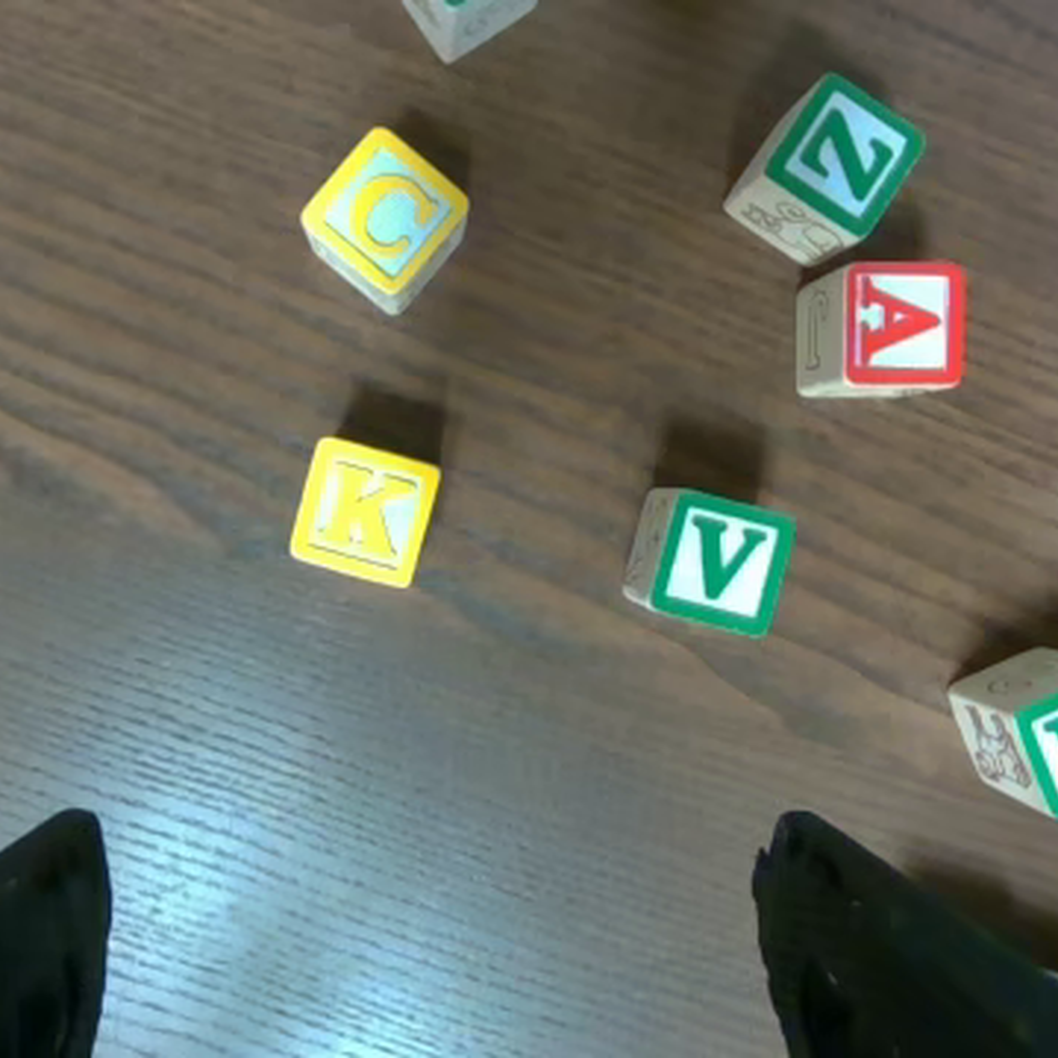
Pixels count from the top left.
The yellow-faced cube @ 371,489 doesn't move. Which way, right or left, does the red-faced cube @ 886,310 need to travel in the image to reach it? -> left
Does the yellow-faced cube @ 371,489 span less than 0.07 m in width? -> Yes
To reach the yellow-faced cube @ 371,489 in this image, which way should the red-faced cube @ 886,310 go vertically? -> down
